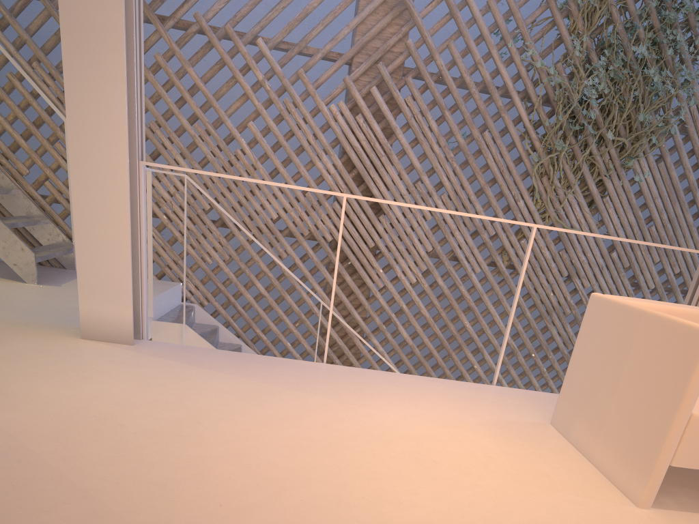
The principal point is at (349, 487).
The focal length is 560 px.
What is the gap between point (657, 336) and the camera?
111 cm

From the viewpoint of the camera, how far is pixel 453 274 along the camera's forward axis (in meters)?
3.05

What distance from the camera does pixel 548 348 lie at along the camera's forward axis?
3.33 metres

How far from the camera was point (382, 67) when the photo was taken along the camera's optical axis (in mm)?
2581

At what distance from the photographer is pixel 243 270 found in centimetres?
289

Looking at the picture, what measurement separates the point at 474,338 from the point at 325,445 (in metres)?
2.33

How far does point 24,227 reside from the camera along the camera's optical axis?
8.75ft

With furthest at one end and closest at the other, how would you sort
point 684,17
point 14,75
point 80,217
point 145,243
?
point 684,17 > point 14,75 > point 145,243 > point 80,217

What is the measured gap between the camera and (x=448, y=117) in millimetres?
2710

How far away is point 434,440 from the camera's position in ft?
4.25

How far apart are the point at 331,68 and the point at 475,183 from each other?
1888 mm

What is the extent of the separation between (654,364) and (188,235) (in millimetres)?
2396

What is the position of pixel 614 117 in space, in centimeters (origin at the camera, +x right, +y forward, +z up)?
(130, 275, 181)

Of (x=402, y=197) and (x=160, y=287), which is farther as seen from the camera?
(x=402, y=197)

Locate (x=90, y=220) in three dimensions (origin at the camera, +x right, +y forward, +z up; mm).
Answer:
(-697, 1511, 719)

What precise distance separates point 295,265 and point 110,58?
1.64 metres

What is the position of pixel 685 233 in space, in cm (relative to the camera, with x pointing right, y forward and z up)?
(187, 314, 142)

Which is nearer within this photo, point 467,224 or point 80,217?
point 80,217

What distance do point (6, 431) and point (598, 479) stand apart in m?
1.18

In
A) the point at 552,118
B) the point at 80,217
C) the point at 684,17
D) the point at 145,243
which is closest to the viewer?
the point at 80,217

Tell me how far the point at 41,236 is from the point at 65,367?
1.72 m

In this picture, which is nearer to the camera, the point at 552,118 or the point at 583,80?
the point at 583,80

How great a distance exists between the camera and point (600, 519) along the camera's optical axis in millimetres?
1039
